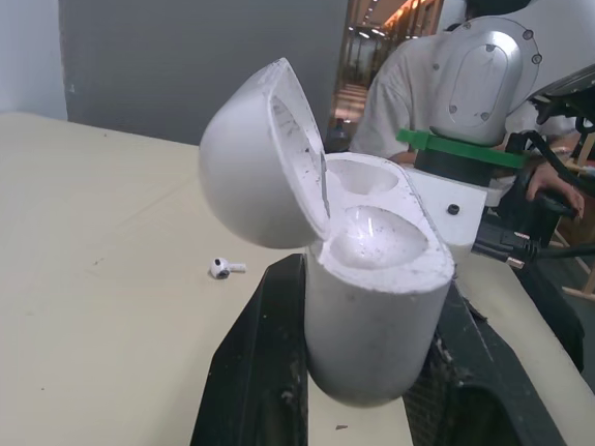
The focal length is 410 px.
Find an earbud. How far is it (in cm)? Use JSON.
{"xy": [221, 268], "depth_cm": 31.8}
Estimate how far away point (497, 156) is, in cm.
22.9
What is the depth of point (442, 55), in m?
0.240
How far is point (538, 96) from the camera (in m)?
0.220
